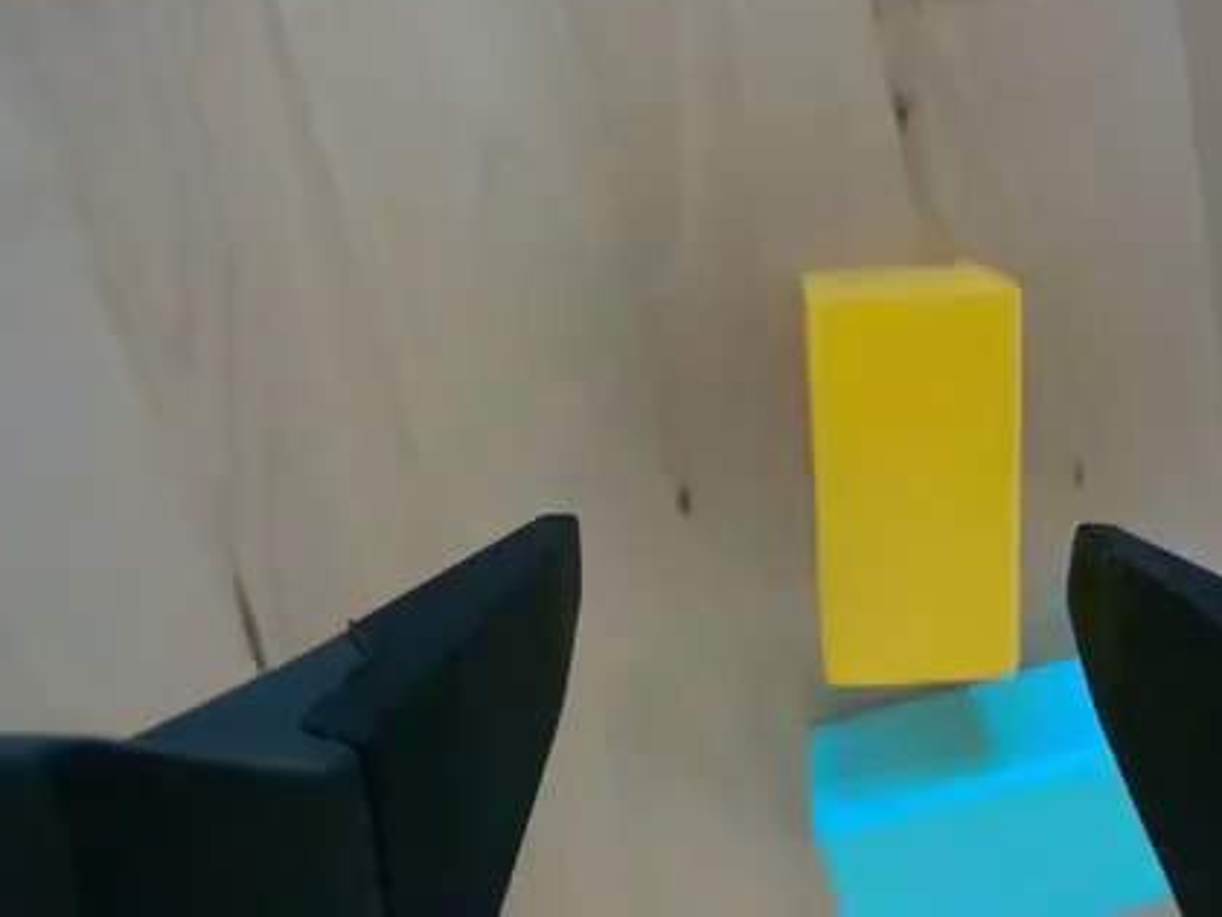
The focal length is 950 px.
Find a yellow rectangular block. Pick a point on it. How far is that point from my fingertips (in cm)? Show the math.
Where the fingertips would meet: at (817, 565), depth ≈ 11.0 cm
Yellow rectangular block: at (912, 464), depth ≈ 14.1 cm
Forward = object depth - fingertip depth = 14.1 - 11.0 = 3.1 cm
Right of the fingertips ≈ 1.7 cm
Down from the fingertips ≈ -1.0 cm
Distance = sqrt(forward^2 + right^2 + down^2) = sqrt(3.1^2 + 1.7^2 + (-1.0)^2) = 3.7 cm
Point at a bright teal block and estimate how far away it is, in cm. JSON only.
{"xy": [990, 799], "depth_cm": 15.8}
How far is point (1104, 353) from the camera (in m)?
0.17
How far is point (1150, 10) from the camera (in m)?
0.16
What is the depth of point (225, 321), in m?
0.17
